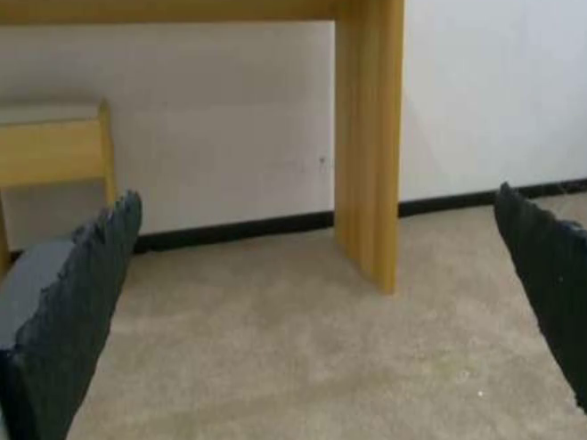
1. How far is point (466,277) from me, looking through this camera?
Approximately 127.0 centimetres.
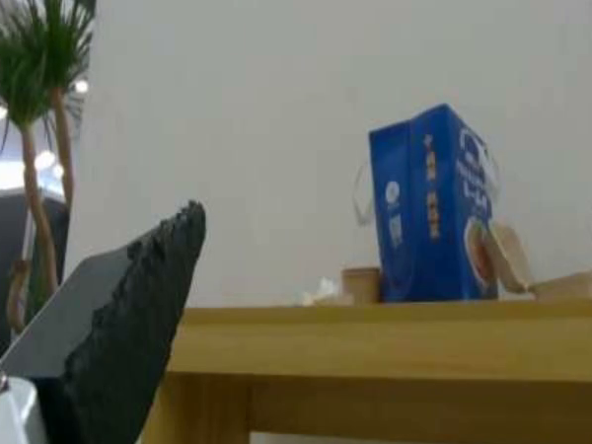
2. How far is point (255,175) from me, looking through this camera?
Approximately 163.0 centimetres.
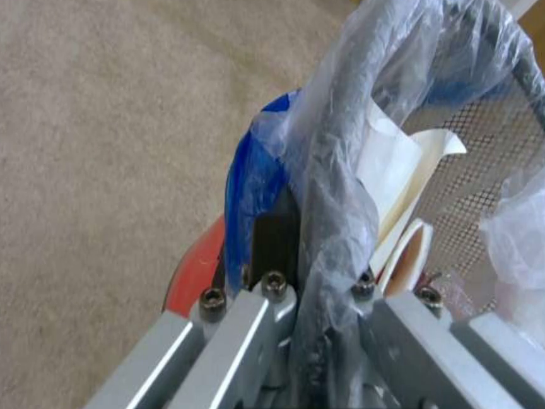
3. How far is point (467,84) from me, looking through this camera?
Approximately 15.5 centimetres.
